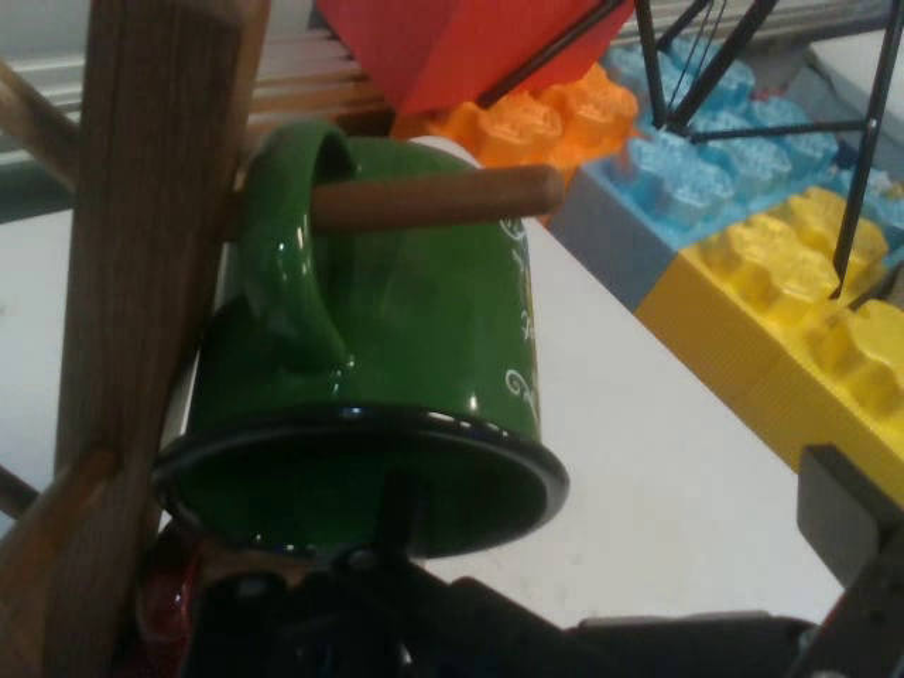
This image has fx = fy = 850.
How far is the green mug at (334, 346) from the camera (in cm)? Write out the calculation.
True span ≈ 7.1 cm
Edge pixels: (219, 311), (538, 410)
Apparent span = √((538 - 219)² + (410 - 311)²) = 334 px
Depth = focal length × true span / apparent span = 850 × 7.1 / 334 = 18.1 cm
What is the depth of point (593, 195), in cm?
93.2
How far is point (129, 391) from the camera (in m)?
0.18
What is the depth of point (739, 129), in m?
0.97
